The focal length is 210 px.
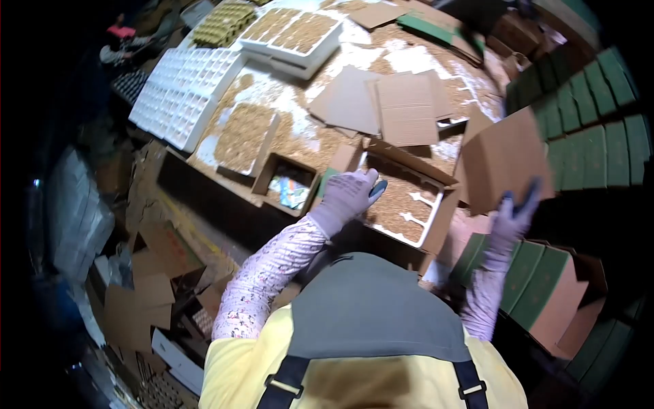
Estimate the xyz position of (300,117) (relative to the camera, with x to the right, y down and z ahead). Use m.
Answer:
(-0.150, -0.322, 0.689)

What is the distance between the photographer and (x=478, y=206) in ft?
1.32

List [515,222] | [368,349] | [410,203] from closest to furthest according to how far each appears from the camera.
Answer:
[368,349] → [515,222] → [410,203]

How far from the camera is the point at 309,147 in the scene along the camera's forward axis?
684 mm

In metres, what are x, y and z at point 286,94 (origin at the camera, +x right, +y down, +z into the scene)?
(-0.213, -0.428, 0.688)

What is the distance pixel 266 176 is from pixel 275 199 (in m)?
0.09

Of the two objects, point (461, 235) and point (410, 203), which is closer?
point (410, 203)

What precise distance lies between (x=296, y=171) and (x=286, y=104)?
26.9 cm

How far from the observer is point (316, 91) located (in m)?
0.69

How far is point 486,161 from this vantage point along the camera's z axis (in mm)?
358

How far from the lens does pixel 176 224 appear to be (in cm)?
136.4

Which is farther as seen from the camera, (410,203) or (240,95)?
(240,95)

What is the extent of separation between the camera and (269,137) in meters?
0.66

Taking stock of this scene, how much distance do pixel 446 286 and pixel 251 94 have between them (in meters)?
1.06

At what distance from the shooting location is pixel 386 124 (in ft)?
2.12

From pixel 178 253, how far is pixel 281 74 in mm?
1321

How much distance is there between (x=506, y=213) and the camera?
0.942 feet

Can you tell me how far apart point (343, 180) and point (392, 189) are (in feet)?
0.67

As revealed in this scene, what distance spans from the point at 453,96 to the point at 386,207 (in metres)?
0.50

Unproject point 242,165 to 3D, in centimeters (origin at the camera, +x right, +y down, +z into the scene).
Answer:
(-32.5, -13.9, 61.8)

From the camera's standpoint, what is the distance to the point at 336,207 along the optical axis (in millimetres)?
374

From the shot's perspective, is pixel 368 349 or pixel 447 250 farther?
pixel 447 250

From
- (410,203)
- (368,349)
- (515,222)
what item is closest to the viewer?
(368,349)
